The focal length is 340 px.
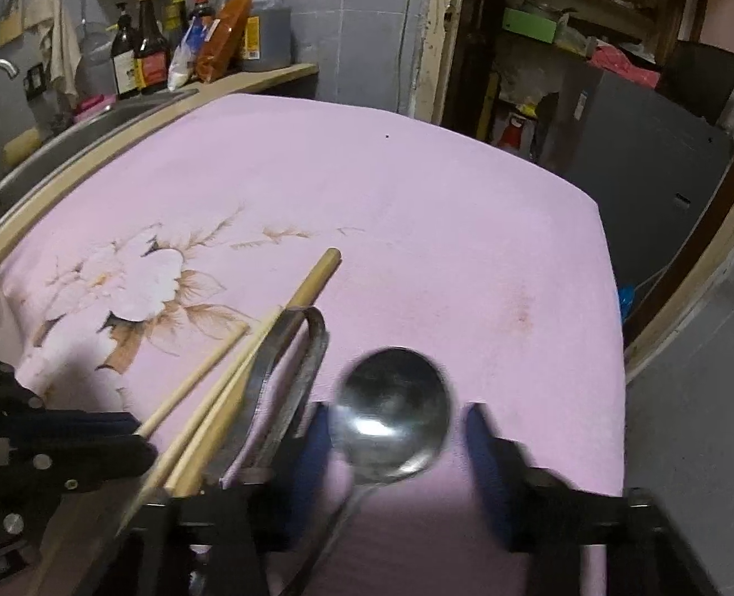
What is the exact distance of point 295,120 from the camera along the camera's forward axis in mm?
300

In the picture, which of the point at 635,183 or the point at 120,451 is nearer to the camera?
the point at 120,451

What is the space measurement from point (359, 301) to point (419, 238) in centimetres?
5.8

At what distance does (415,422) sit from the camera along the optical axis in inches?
3.85

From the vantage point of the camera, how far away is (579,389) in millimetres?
125

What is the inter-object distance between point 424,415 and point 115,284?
17.8 centimetres

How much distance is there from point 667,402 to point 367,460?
3.041 feet

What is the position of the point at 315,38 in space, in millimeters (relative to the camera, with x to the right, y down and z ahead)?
(-114, -527, 540)

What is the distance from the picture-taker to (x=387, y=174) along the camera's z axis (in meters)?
0.233

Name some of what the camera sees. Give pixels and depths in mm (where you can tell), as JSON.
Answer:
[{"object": "sink", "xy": [67, 138]}, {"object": "steel spoon", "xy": [392, 393], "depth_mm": 102}, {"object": "grey floor", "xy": [730, 426]}]

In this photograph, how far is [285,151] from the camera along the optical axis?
253 millimetres

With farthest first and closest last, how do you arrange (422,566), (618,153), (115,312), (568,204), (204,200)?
(618,153) > (568,204) > (204,200) > (115,312) > (422,566)

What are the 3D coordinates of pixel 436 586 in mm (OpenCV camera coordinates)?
(20, 89, 76)

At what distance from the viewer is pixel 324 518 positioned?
3.64 inches

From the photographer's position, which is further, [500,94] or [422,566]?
[500,94]

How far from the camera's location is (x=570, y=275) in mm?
177

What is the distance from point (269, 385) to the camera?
12.4cm

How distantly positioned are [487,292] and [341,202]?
4.11 inches
